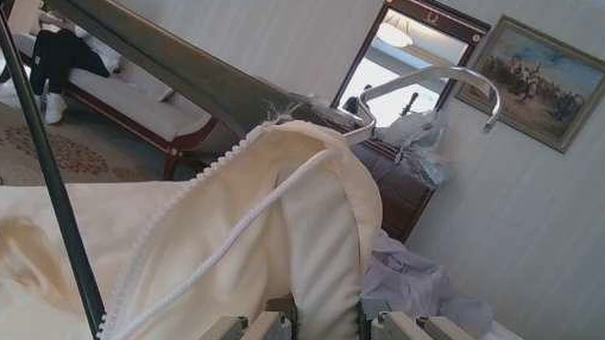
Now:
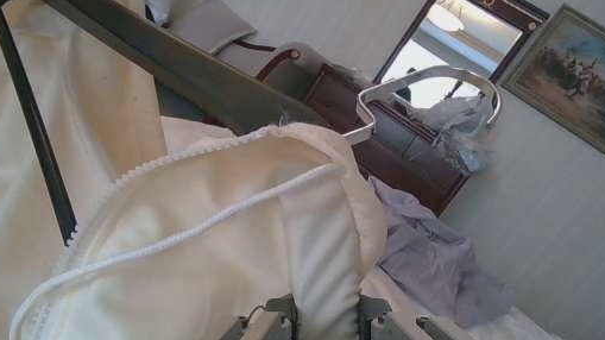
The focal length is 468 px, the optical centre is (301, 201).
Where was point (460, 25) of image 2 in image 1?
[409, 40]
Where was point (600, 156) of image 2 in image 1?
[556, 155]
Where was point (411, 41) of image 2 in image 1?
[365, 60]
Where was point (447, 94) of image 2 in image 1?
[402, 111]
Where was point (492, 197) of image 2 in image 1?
[460, 206]
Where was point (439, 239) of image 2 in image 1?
[411, 270]
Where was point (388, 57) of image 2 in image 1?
[342, 80]
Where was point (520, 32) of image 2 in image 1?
[465, 45]
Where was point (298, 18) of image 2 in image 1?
[250, 50]
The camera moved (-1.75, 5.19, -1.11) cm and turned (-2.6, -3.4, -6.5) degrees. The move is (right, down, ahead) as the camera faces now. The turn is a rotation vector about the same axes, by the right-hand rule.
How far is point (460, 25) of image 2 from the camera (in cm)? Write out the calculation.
Same point in image 1: (409, 40)
Lens distortion: small
Corrected for the turn = (409, 40) rotated by (2.6, 3.4, 6.5) degrees = (460, 28)
Parallax in y = 28 − 25 = 3 px, too small to triangulate
Depth ≈ 310.9 cm
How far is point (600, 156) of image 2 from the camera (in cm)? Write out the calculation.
Same point in image 1: (556, 155)
Lens distortion: small
Corrected for the turn = (556, 155) rotated by (2.6, 3.4, 6.5) degrees = (599, 163)
Parallax in y = 163 − 156 = 7 px, too small to triangulate
Depth ≈ 293.0 cm
